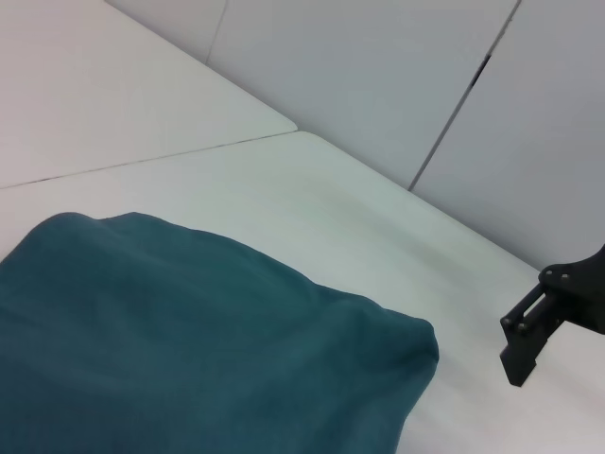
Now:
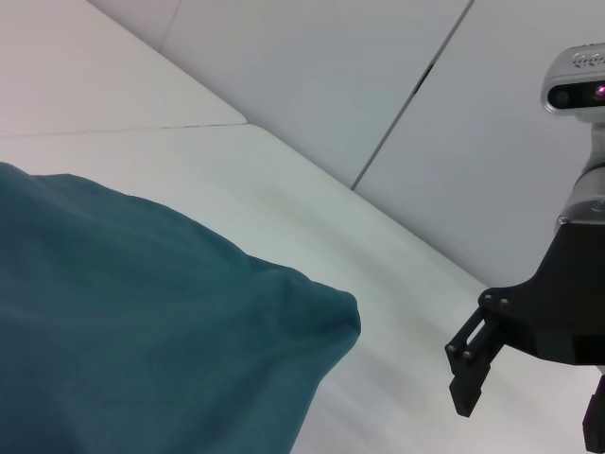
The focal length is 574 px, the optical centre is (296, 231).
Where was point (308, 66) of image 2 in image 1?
[357, 67]
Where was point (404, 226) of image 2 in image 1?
[467, 225]
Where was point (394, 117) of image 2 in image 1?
[451, 113]
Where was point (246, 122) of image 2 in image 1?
[297, 129]
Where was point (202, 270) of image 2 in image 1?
[274, 308]
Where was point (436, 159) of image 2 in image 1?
[498, 153]
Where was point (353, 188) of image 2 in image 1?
[410, 189]
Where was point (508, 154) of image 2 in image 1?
[576, 144]
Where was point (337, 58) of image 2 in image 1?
[386, 56]
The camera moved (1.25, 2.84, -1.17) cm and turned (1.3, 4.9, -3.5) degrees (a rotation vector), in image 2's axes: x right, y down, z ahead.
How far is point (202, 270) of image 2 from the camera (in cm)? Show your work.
Match in image 1: (274, 308)
Lens distortion: small
With the camera's turn undone = (274, 308) rotated by (-1.3, -4.9, 3.5) degrees = (219, 319)
Shift in y = 319 - 270 = 49 px
Pixels from centre = 319 - 231 = 88 px
Depth = (focal length * move down - pixels from centre * move ahead) / shift = (574 * 2.84 - 88 * (-1.17)) / 49 = (1630.16 - (-102.96)) / 49 = 1733.12 / 49 = 35.4 cm
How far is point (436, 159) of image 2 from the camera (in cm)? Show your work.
Match in image 1: (498, 153)
Lens distortion: small
With the camera's turn undone = (498, 153) rotated by (-1.3, -4.9, 3.5) degrees = (448, 179)
Shift in y = 179 - 159 = 20 px
Pixels from centre = 179 - 231 = -52 px
Depth = (focal length * move down - pixels from centre * move ahead) / shift = (574 * 2.84 - (-52) * (-1.17)) / 20 = (1630.16 - 60.84) / 20 = 1569.32 / 20 = 78.5 cm
